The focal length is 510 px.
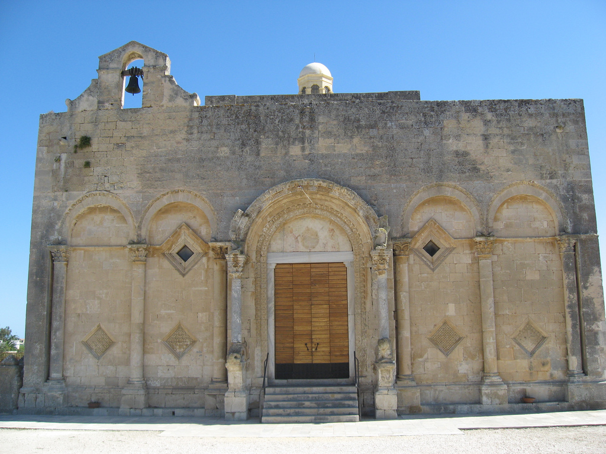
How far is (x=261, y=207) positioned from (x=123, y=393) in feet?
17.5

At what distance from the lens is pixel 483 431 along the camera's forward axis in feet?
31.9

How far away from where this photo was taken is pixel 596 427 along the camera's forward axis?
9.90m

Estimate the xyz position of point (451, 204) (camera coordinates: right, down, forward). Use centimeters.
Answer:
(362, -56, 1241)

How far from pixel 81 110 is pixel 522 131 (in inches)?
440

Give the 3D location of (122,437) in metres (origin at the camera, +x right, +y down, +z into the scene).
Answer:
(-3.44, 4.01, 9.66)

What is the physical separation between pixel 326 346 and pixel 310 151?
4677mm

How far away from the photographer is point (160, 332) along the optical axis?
39.9 feet

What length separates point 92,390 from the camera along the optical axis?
474 inches

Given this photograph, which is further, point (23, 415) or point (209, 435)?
point (23, 415)

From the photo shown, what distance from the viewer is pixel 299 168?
12.3m

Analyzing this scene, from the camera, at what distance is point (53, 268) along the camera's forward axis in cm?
1260

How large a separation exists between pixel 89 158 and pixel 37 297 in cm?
364

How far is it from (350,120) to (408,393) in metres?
6.57

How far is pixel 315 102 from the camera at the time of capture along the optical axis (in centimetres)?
1265

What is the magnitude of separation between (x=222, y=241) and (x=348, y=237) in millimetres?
3021

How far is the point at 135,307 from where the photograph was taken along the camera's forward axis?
39.6 ft

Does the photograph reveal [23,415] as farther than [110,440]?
Yes

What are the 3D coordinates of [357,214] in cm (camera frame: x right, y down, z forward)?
(126, -28, 1185)

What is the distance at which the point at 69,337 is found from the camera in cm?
1233

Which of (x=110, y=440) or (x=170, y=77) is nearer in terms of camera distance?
(x=110, y=440)
